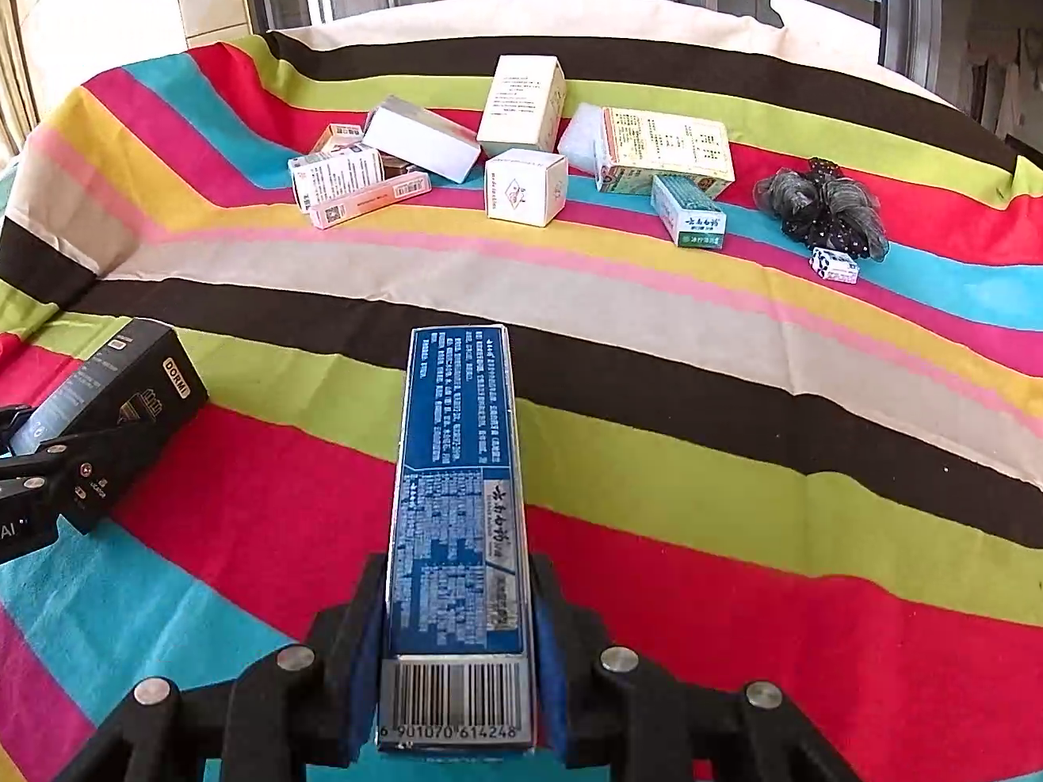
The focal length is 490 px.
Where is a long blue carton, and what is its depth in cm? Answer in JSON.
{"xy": [458, 500], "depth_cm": 11.6}
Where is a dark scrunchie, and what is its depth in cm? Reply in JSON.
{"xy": [823, 204], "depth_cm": 23.6}
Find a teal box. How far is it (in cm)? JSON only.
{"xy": [688, 212], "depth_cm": 23.5}
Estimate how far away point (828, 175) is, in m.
0.242
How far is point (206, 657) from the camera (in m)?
0.117
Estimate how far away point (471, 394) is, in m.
0.138
